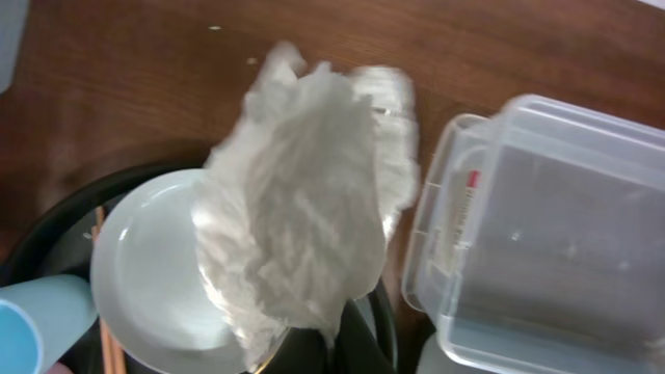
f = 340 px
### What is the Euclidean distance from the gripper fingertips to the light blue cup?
25 centimetres

